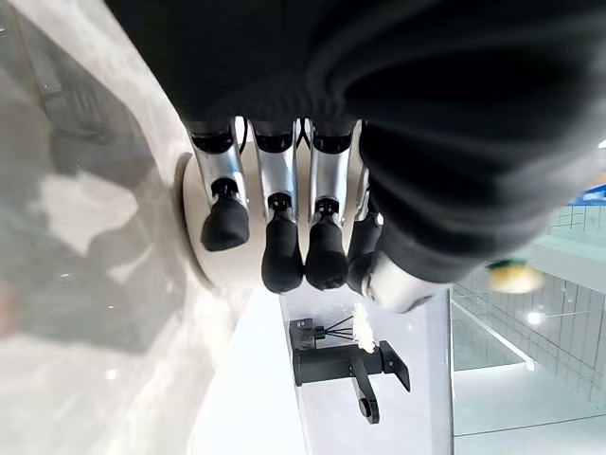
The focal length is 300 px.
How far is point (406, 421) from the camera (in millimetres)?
650

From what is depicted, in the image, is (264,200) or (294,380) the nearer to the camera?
(264,200)

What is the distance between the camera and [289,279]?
0.406 feet

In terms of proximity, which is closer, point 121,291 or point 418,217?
point 418,217

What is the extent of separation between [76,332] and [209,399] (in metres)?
0.110

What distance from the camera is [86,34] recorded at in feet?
0.317

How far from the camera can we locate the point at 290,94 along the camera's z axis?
0.212 feet

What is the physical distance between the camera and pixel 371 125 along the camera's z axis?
0.214 ft

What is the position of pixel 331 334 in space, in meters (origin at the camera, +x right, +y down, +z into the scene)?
(0.045, 0.166, 0.559)

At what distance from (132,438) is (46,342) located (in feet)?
0.169

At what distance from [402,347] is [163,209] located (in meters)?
0.583

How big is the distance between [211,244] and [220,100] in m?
0.056

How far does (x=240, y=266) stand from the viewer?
0.171 meters

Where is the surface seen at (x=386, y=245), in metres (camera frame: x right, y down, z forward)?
(0.022, 0.000, 0.084)

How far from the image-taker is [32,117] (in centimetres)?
7.6

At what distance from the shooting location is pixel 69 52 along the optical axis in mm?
89

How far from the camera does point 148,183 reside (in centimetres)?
12.9

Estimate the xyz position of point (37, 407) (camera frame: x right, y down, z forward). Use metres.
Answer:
(-0.068, 0.040, 0.073)

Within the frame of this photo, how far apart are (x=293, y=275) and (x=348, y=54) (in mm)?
87

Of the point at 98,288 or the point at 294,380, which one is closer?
the point at 98,288

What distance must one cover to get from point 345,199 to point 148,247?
93 mm

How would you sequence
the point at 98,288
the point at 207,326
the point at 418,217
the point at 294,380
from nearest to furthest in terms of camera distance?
the point at 418,217
the point at 98,288
the point at 207,326
the point at 294,380

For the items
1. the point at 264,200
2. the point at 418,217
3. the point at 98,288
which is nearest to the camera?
the point at 418,217
